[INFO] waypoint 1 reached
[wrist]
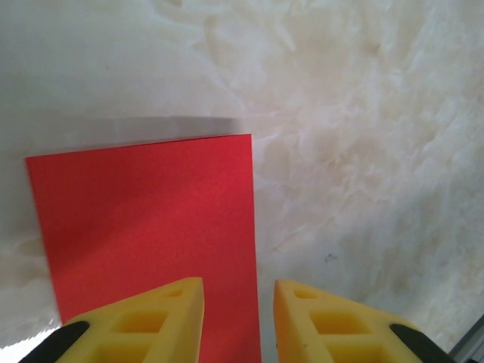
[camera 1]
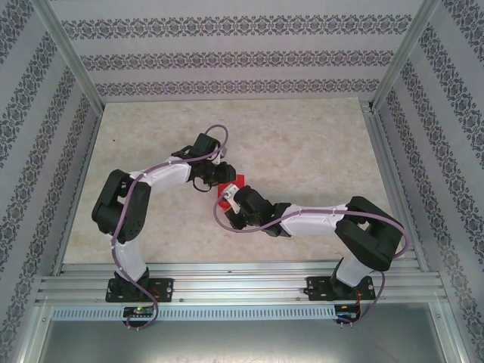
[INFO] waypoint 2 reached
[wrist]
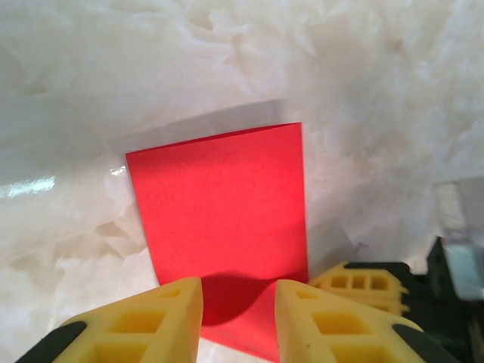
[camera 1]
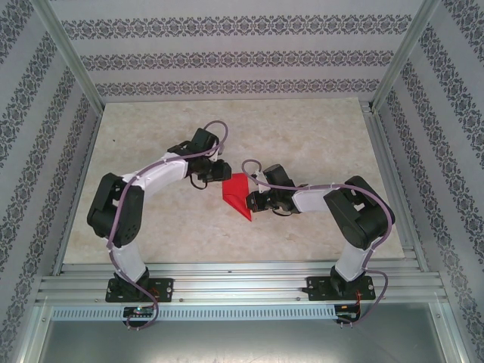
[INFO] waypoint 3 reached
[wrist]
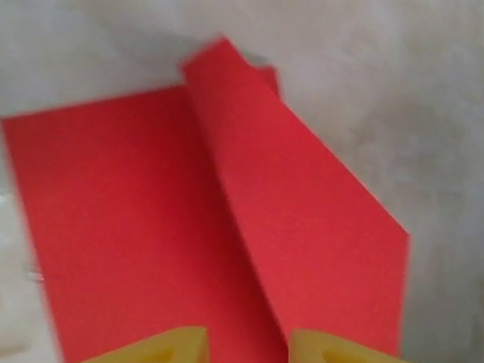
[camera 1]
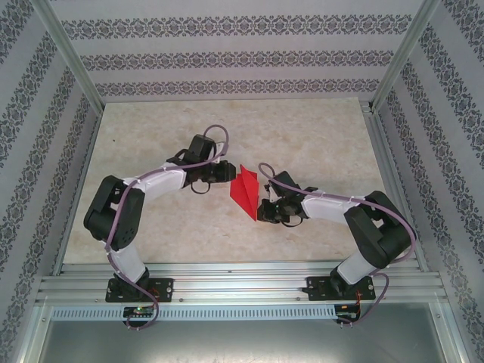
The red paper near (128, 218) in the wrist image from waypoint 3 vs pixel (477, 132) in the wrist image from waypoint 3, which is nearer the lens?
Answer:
red paper near (128, 218) in the wrist image from waypoint 3
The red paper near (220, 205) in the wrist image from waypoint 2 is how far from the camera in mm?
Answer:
155
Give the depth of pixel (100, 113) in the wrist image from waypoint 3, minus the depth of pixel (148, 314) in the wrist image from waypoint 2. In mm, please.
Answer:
95
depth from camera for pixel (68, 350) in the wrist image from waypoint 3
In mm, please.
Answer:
159
